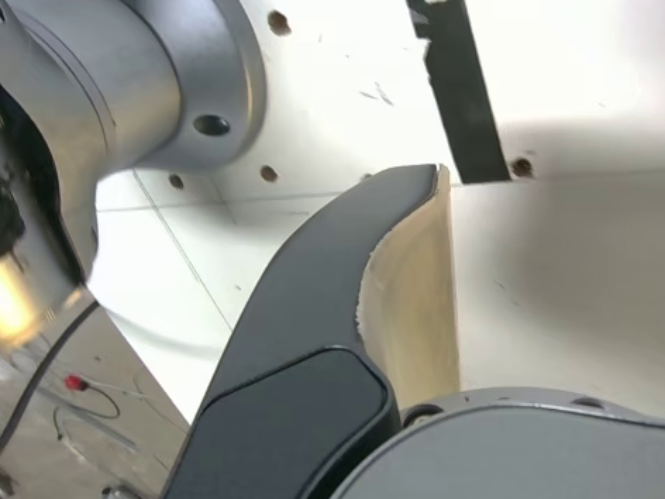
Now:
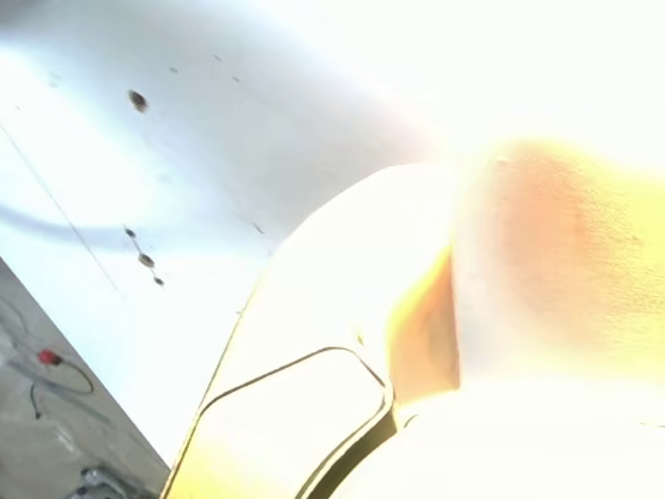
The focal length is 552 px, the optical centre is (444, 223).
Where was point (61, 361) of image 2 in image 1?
[87, 387]
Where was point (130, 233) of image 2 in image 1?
hidden
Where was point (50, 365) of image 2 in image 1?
[75, 390]
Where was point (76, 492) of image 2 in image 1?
out of view
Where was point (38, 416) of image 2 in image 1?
[60, 437]
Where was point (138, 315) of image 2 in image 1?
hidden
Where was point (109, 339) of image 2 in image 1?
hidden
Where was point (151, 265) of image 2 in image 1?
hidden
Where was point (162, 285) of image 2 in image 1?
hidden
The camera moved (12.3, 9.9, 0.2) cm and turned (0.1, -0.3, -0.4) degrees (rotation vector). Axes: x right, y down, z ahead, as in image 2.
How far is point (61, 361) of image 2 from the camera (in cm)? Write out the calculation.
Match in image 1: (87, 387)
Lens distortion: small
With the camera's turn undone = (87, 387) rotated by (-0.1, 0.3, 0.4) degrees = (90, 385)
Disparity in x = 90 - 61 = 29 px
Pixels from centre = 90 - 444 = -354 px
Depth = (focal length · move right - pixels from centre · move ahead) / disparity = (552 · 12.3 - (-354) · 0.2) / 29 = (6789.6 - (-70.8)) / 29 = 6860.4 / 29 = 236.6 cm
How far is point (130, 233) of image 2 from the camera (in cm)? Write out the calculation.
Match in image 1: hidden, so can't triangulate
Depth by eye ≈ 33.0 cm
